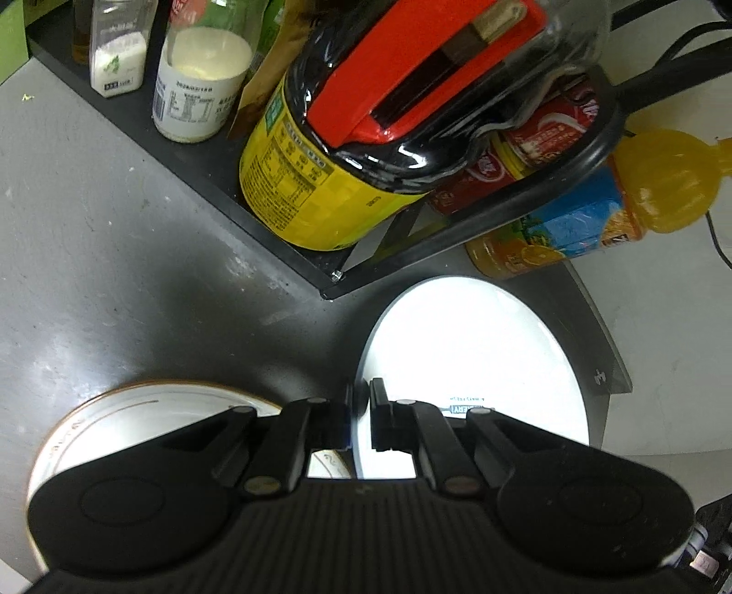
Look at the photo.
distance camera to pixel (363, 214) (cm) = 15.8
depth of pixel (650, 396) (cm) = 48.3
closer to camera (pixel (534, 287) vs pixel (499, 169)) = pixel (499, 169)
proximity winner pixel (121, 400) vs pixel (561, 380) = pixel (121, 400)
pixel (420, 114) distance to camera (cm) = 11.8
